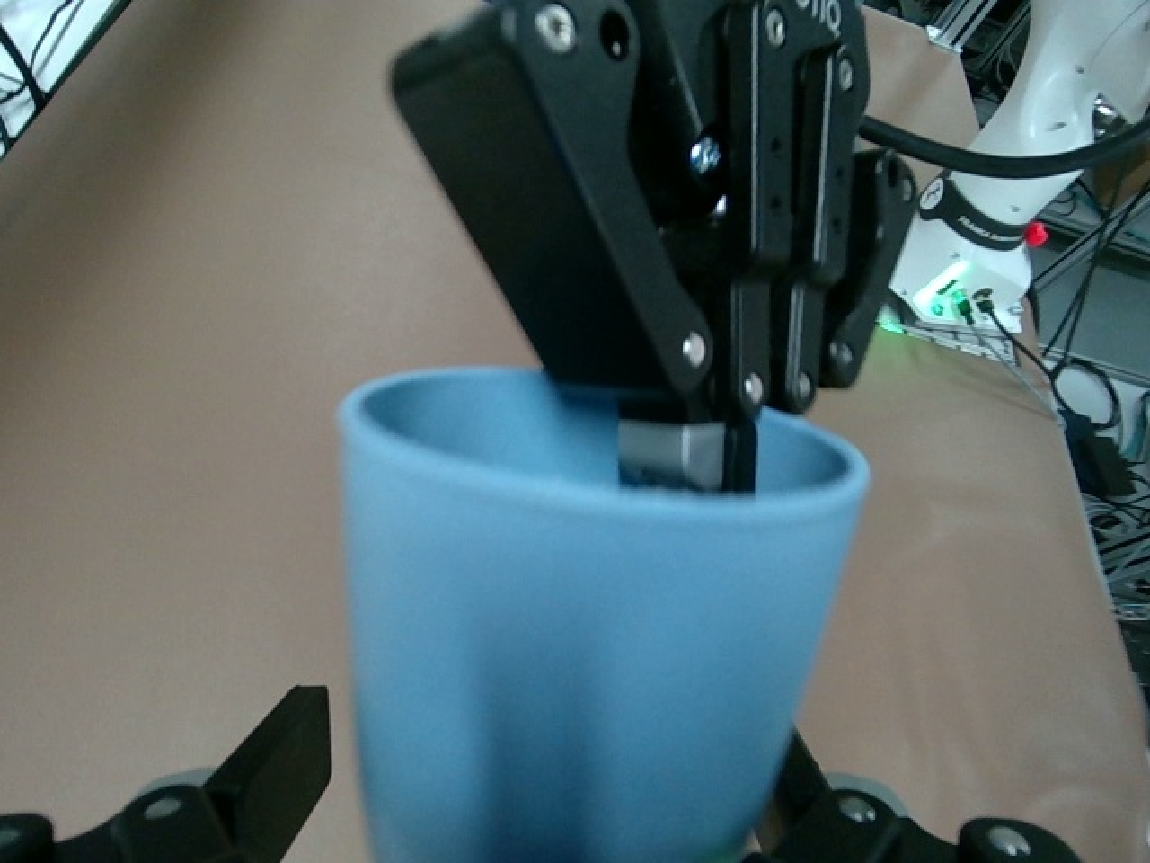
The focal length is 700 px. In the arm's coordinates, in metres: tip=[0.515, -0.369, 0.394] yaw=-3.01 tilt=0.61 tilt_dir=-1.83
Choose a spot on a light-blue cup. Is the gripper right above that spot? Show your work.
Light-blue cup: pixel (584, 651)
Spot straight below the gripper: (536, 702)
Error right in the image ≈ -0.006 m, ignoring height (the point only appears right of the landing spot because of the viewpoint)
Error up in the image ≈ -0.001 m
Image right, in the arm's axes = (cos(yaw), sin(yaw)) = (cos(-3.01), sin(-3.01)) = (-0.991, -0.131)
Image up, in the arm's axes = (-sin(yaw), cos(yaw)) = (0.131, -0.991)
Move = error right × image right + error up × image up = -0.006 × (-0.991, -0.131) + (-0.001) × (0.131, -0.991) = (0.006, 0.002) m
Goal = tip + move = (0.515, -0.369) + (0.006, 0.002) = (0.521, -0.367) m
Distance to move = √(0.006² + 0.002²) = 0.006 m
Lined up (within 0.02 m)? 0.006 < 0.02, so yes
